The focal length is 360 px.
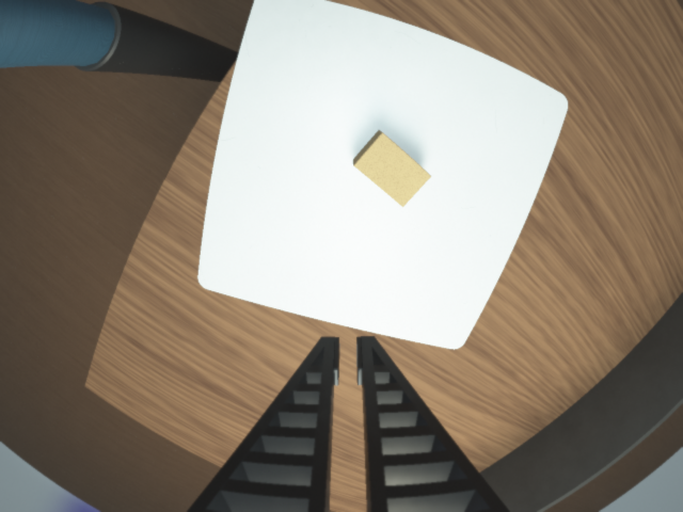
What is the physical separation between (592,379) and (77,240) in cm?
179.3

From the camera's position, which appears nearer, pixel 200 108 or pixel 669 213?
pixel 669 213

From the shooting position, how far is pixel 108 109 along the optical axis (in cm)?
102.5

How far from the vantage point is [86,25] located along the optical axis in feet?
0.797

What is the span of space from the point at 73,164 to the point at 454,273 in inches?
56.73

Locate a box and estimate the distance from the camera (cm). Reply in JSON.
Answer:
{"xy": [391, 169], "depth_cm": 34.4}

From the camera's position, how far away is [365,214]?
0.406 meters

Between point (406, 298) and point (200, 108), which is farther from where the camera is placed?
point (200, 108)

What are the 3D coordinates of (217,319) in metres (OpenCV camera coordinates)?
(-0.174, 0.089, 0.470)

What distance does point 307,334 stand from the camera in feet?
1.565

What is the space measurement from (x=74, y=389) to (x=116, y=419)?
0.330 metres

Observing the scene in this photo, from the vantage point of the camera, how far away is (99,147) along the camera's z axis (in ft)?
3.553

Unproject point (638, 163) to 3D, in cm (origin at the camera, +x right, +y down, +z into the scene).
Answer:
(41.9, -13.0, 36.5)

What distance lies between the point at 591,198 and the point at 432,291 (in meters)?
0.256

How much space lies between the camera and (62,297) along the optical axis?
136.3cm

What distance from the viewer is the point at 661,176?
369 millimetres

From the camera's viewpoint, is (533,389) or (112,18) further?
(533,389)

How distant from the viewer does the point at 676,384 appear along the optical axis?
38.1 cm
